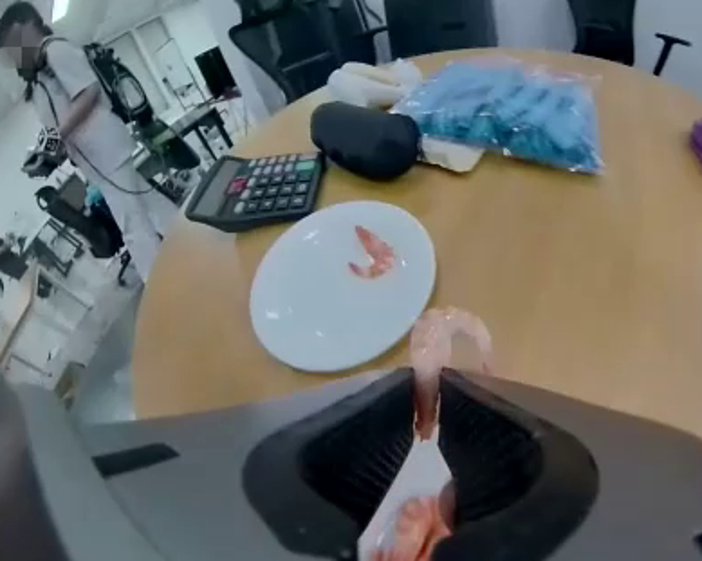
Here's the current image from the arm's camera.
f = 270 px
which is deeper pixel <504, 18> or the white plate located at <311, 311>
The more distant is pixel <504, 18>.
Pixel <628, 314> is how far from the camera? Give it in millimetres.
Somewhere near 123 millimetres.
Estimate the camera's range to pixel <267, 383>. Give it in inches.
About 7.9 inches.
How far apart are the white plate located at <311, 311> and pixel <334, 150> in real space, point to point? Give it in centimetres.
My estimate is 17.4 centimetres.
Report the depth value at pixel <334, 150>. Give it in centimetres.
It's about 27.9 centimetres away.
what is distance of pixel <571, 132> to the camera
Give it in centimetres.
Its depth is about 18.6 centimetres.
